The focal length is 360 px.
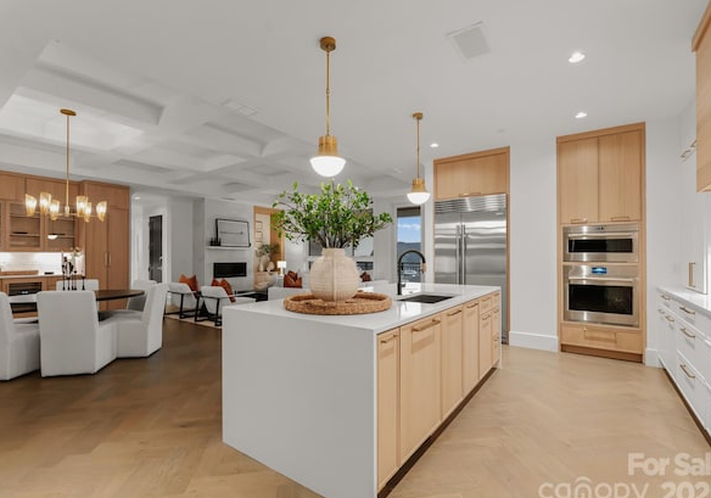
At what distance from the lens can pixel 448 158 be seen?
17.4 ft

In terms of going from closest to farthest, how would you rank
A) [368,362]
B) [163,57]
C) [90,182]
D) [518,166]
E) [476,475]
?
[368,362] < [476,475] < [163,57] < [518,166] < [90,182]

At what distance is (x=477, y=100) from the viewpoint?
3.39m

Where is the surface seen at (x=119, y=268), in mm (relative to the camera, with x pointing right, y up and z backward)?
(-4549, -375, -7143)

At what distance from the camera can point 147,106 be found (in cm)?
408

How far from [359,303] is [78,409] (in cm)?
257

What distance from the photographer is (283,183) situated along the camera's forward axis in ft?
25.2

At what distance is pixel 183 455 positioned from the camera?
7.33ft

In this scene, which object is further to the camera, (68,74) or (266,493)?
(68,74)

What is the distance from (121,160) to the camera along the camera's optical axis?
600cm

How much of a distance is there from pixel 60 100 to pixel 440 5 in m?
3.68

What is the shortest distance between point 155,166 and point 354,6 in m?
5.80

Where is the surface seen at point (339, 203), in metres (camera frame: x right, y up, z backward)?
(-0.09, 0.25, -2.05)

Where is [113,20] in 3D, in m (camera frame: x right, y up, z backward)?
(-1.48, 1.41, -2.29)

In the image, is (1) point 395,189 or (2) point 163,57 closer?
(2) point 163,57

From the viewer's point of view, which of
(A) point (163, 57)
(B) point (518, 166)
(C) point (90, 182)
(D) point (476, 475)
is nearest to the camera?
(D) point (476, 475)

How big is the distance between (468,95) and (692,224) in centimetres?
245

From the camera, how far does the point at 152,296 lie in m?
4.42

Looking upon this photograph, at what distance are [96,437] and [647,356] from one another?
16.8ft

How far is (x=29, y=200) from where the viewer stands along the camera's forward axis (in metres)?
4.41

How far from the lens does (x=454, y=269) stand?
16.9 feet

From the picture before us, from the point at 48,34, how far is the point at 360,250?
305 inches

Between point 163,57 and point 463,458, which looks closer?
point 463,458
